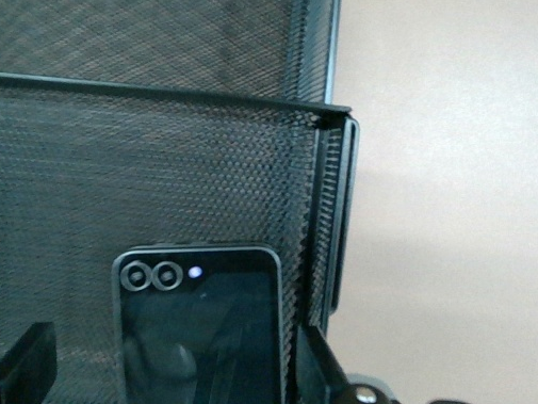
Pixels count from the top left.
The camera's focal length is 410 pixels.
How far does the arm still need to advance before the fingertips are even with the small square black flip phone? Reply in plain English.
0.011 m in the pointing direction.
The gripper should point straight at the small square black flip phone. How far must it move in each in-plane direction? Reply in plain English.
0.006 m to the right and 0.010 m down in the gripper's own frame.
